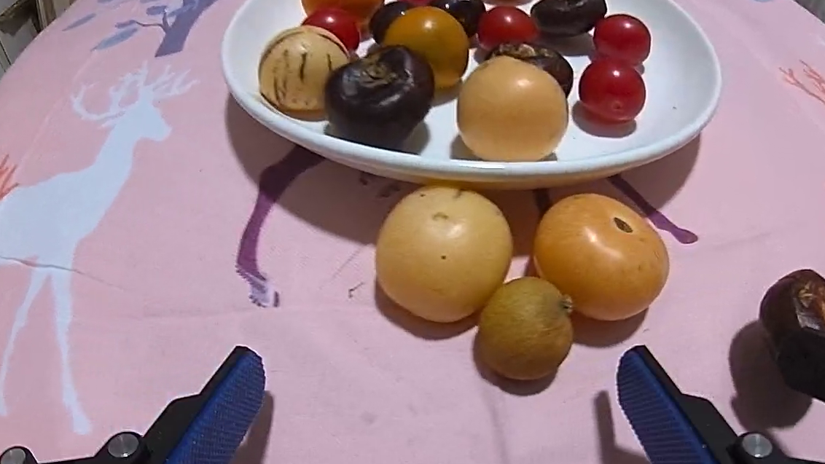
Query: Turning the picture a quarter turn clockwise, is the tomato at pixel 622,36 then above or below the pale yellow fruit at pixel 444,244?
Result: below
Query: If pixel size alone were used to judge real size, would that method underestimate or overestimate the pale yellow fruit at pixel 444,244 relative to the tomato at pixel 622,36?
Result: overestimate
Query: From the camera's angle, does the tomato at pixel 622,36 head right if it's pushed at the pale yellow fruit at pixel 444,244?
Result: no
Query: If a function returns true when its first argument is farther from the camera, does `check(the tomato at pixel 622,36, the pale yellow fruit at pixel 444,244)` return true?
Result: yes
